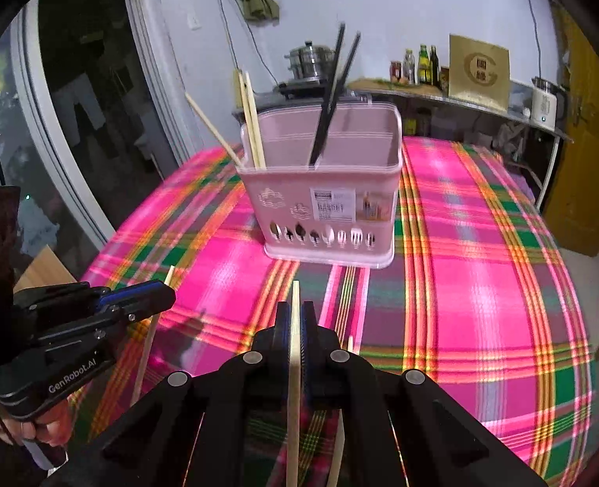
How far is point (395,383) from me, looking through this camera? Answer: Approximately 68mm.
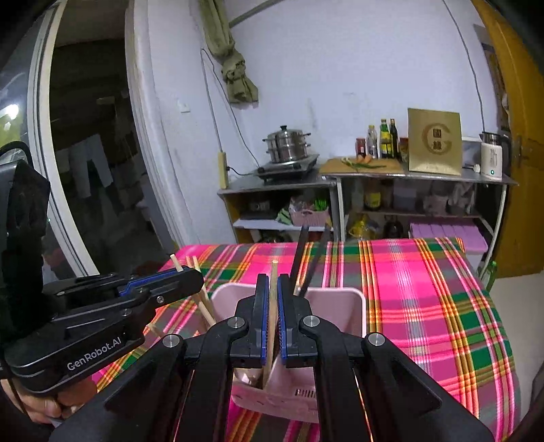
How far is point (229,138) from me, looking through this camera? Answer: Approximately 1347mm.
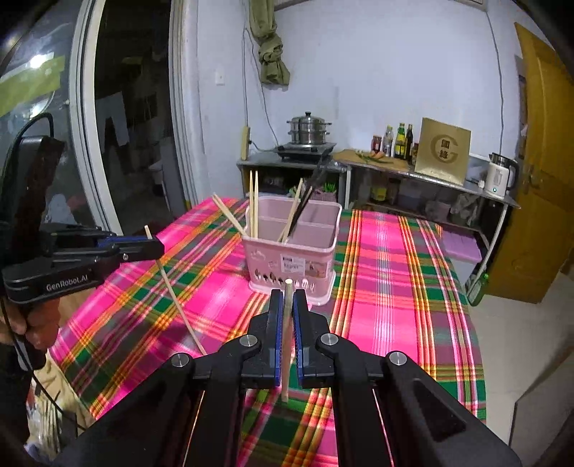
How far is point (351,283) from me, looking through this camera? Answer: Approximately 394mm.
